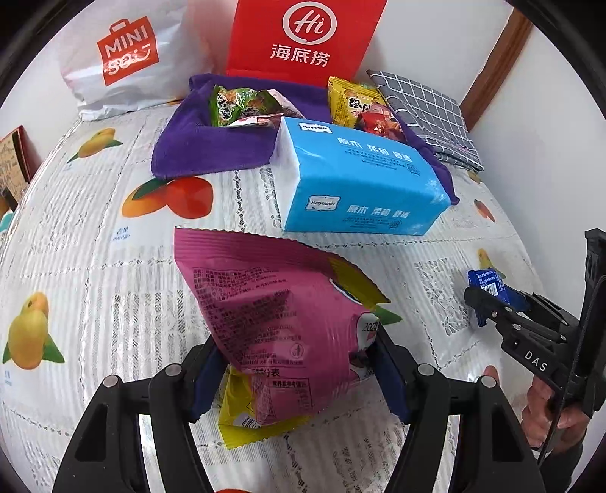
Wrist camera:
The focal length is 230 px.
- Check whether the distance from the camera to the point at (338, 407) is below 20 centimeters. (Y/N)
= Y.
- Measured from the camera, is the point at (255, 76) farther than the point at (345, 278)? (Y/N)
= Y.
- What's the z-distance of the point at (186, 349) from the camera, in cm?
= 11.6
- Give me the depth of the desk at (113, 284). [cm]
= 12.1
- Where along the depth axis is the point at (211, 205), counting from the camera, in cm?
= 17.5
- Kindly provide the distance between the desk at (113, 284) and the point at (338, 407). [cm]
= 16.6
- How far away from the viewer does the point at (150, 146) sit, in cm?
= 19.5
